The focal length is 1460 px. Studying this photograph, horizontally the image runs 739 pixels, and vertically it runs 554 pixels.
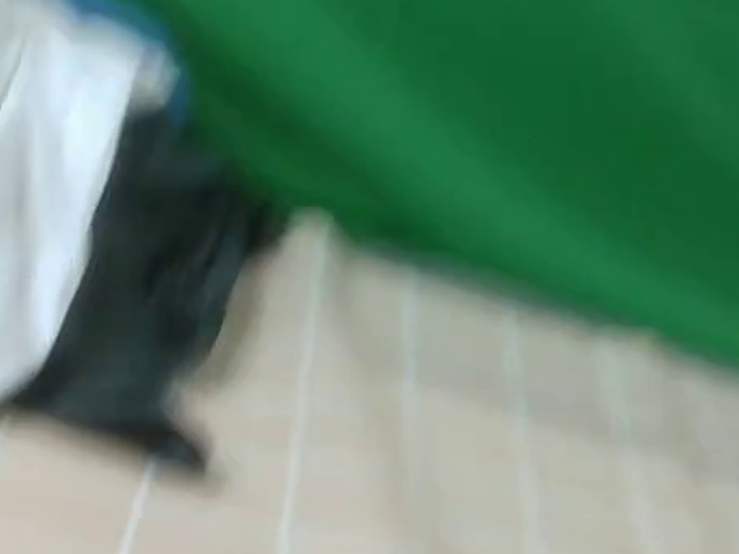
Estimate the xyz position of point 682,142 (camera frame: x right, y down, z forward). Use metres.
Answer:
(0.143, -0.061, 0.670)

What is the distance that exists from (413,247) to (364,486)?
212 millimetres

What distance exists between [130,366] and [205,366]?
0.039 meters

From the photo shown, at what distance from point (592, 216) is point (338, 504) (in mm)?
255

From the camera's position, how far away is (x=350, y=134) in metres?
0.668

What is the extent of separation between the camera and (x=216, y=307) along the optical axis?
556 millimetres

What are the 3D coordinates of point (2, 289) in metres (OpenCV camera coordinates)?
(-0.118, 0.004, 0.473)

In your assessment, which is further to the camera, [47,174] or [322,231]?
[322,231]

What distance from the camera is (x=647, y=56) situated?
652 mm

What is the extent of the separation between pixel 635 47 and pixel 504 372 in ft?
0.522

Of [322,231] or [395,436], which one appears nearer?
[395,436]

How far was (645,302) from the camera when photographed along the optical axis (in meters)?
0.697

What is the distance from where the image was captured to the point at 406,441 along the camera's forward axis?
21.19 inches

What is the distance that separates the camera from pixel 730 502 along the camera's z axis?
583 millimetres

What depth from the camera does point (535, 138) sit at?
67.3cm

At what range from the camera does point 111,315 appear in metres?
0.519

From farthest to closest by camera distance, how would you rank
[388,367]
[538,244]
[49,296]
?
[538,244] → [388,367] → [49,296]

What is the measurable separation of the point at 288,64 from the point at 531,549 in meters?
0.261

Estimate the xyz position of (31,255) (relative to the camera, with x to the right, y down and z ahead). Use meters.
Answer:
(-0.113, -0.007, 0.491)

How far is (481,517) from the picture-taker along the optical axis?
1.678ft

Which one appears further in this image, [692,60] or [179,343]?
[692,60]

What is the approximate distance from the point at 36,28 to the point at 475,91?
208 millimetres

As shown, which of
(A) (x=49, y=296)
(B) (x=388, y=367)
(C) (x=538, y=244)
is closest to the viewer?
(A) (x=49, y=296)
